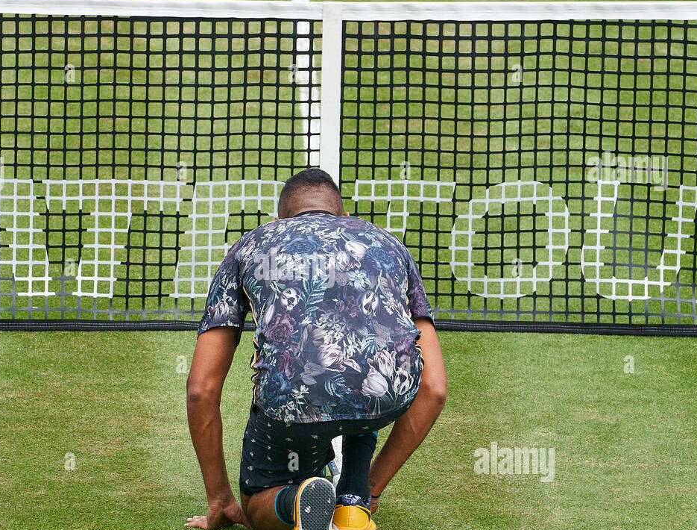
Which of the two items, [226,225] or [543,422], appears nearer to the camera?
[543,422]

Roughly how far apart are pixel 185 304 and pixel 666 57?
3.69 metres

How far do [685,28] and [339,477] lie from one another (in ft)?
15.3

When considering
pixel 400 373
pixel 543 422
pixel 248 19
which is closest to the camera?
pixel 400 373

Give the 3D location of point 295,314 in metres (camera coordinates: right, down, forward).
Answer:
(-0.22, 0.21, 5.46)

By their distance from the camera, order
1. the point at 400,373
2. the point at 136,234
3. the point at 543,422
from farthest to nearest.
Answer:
the point at 136,234 > the point at 543,422 > the point at 400,373

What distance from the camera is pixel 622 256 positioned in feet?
33.1

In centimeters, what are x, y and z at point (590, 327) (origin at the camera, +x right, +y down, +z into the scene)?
(160, 41, 869)

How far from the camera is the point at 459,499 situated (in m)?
6.31

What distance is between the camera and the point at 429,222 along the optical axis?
1049 cm

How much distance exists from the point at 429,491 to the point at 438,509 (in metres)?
0.21

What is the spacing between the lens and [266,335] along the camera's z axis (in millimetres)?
5492

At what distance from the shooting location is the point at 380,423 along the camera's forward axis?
216 inches

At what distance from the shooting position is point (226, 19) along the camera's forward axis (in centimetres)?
839

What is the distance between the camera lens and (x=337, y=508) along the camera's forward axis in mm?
5654

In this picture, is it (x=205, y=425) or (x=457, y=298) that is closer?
(x=205, y=425)

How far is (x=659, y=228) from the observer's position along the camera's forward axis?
1057cm

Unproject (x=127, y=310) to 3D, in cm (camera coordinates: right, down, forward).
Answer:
(-148, 30, 872)

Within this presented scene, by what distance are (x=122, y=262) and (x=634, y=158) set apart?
4.65 m

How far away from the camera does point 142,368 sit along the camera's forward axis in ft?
25.8

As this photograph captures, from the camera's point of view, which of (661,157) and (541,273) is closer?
(541,273)

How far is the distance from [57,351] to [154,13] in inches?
88.6

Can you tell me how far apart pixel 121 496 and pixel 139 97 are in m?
6.99
